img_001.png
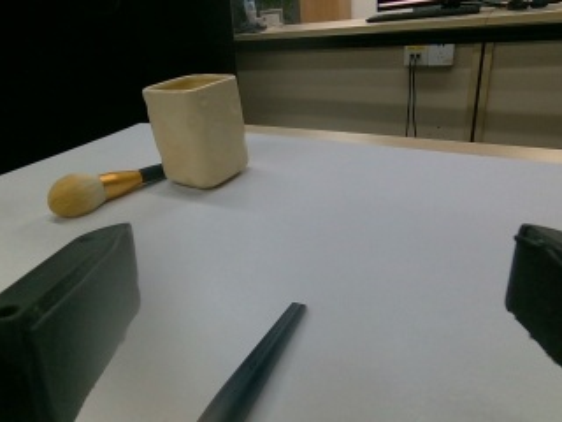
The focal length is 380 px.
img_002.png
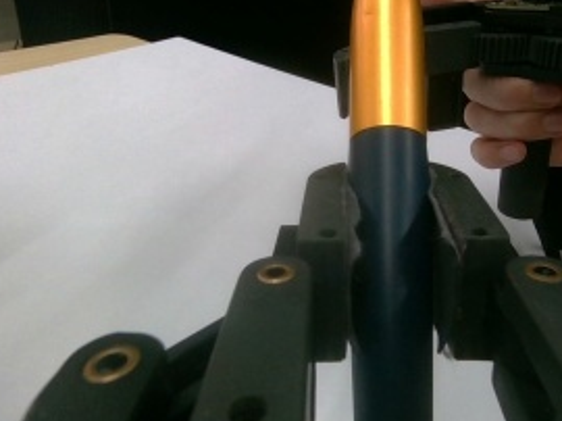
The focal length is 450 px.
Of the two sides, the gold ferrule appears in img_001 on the left.
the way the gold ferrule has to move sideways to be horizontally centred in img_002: left.
